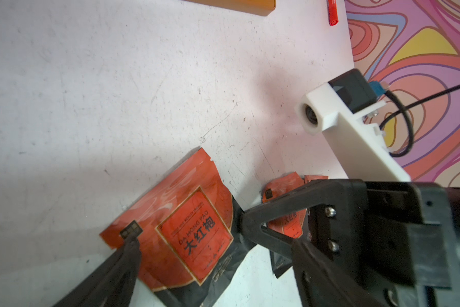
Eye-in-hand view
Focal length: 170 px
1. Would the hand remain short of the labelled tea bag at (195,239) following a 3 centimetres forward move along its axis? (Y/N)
N.
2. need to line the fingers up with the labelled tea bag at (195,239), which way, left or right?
The answer is left.
